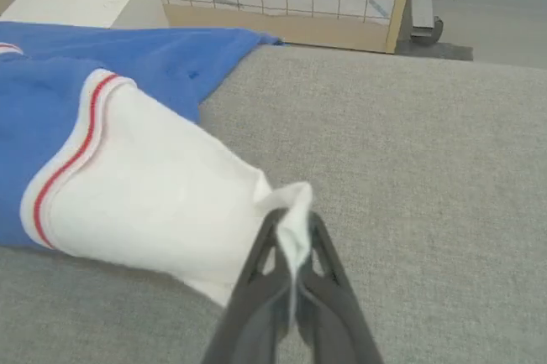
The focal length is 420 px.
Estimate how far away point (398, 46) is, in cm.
81.1
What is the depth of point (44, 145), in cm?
17.0
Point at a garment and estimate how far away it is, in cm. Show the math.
Location: (3, 147)
Edge pixels: (6, 244), (42, 57)
Size in the image = √((42 − 6)² + (244 − 57)²) = 190 px
Actual size ≈ 8.7 cm
Depth = focal length × actual size / size in the image = 420 × 8.7 / 190 = 19.2 cm
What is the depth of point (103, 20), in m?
0.69
